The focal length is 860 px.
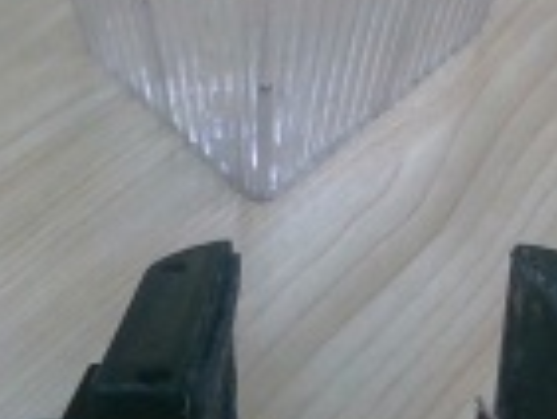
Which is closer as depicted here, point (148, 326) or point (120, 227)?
point (148, 326)

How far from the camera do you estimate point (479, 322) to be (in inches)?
8.60

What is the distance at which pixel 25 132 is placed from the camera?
0.796 ft

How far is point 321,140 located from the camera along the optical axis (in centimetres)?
23.0

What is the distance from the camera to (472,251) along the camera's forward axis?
22.9cm

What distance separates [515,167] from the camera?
244mm

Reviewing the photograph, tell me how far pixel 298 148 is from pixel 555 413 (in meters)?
0.14

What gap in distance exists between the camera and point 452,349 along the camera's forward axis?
214mm

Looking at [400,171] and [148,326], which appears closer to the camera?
[148,326]

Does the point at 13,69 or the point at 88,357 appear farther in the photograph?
the point at 13,69

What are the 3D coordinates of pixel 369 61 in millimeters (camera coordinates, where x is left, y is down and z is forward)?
(-23, -36, 217)

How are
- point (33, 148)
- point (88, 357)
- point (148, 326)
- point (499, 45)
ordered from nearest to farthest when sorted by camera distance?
point (148, 326), point (88, 357), point (33, 148), point (499, 45)

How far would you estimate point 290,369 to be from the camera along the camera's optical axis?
0.687 feet

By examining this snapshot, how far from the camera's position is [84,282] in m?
0.22

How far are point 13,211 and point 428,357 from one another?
0.12 m

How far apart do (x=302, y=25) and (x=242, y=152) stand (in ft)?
0.15

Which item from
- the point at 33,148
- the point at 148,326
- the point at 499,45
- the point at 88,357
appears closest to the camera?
the point at 148,326

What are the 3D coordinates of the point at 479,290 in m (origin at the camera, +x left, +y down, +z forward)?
(-0.053, 0.021, 0.223)

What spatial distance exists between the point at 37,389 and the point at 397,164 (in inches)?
4.49

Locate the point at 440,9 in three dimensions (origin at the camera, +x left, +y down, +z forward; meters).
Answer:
(-0.042, -0.052, 0.228)

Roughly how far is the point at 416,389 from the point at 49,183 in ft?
0.37

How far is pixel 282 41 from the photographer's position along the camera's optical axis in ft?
0.59

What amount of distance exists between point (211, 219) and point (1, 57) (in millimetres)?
83
